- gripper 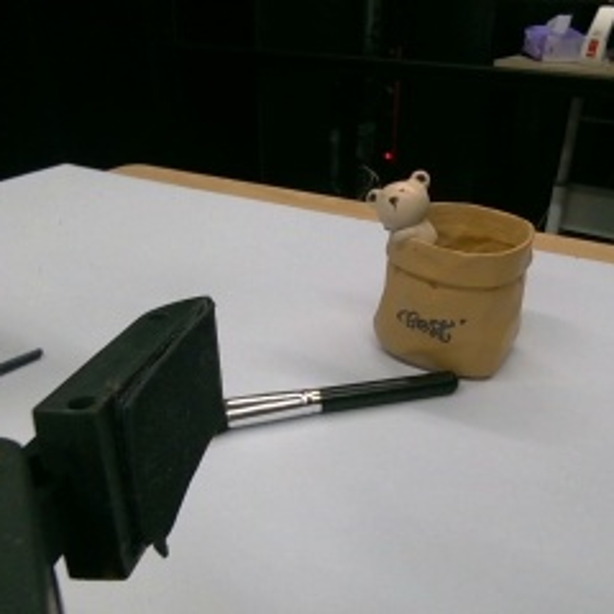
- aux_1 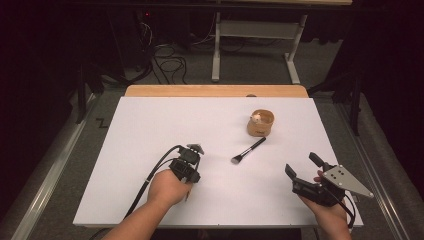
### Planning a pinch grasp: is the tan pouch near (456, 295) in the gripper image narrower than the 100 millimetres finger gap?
Yes.

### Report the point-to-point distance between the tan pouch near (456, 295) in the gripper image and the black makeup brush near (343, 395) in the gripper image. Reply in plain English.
Looks like 76 millimetres.

